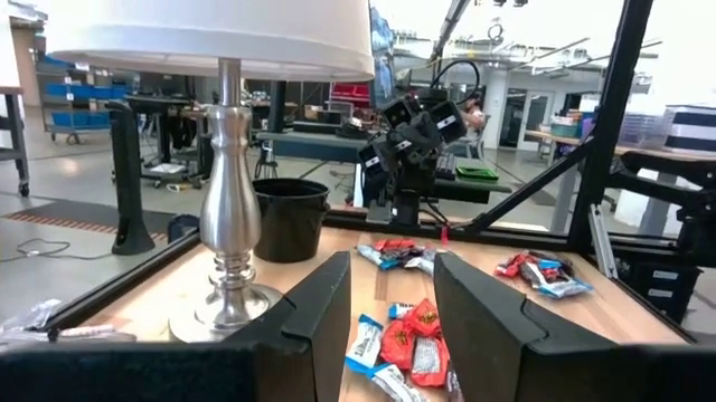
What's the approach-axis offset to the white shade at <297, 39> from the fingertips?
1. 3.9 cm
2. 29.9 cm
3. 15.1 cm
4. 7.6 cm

3

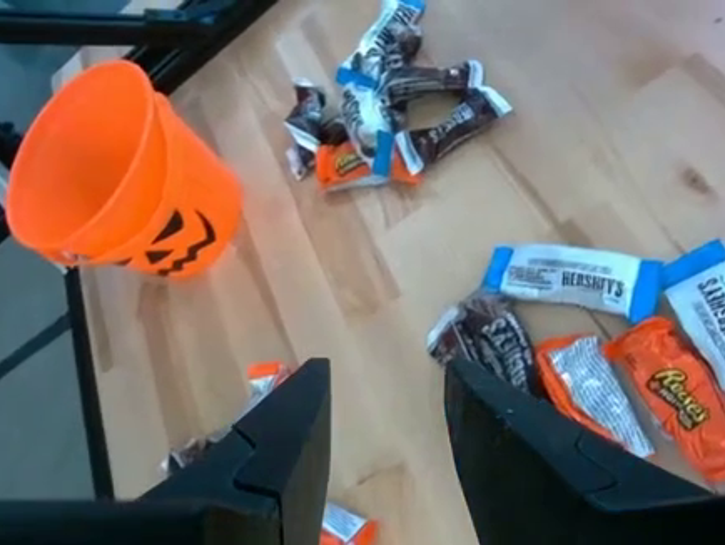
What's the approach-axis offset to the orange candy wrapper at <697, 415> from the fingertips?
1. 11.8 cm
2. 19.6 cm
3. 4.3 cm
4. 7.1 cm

1

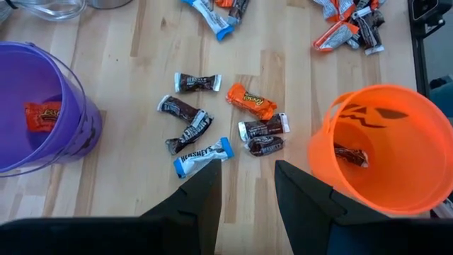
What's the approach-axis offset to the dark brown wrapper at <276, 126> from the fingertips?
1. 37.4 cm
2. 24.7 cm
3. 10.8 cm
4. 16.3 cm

2

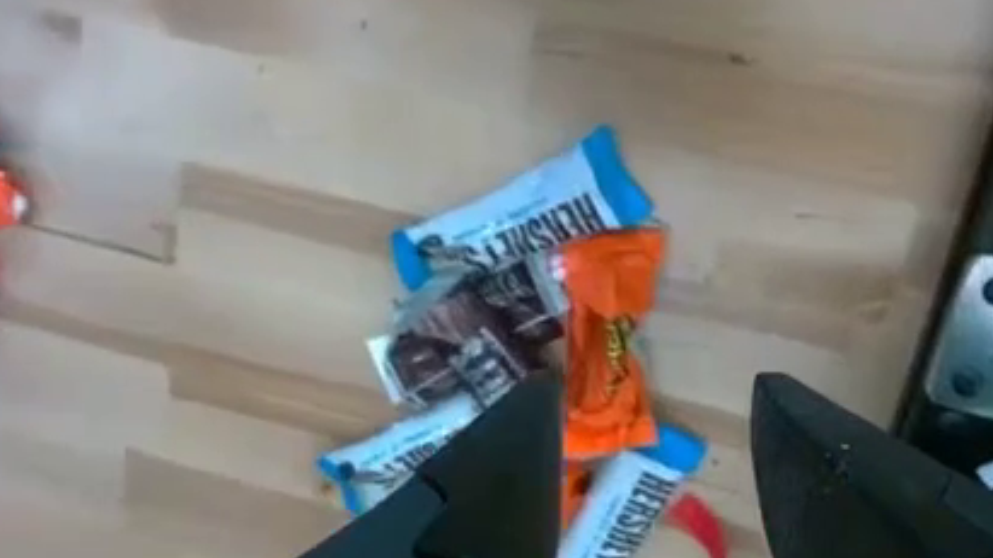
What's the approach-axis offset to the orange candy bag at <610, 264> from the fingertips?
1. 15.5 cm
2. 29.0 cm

1

